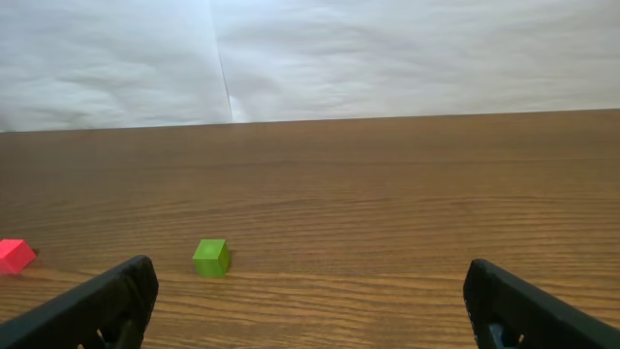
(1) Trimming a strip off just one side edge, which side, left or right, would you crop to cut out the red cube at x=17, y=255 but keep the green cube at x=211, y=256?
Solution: left
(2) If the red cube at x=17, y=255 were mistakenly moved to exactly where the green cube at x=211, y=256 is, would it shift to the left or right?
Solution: right
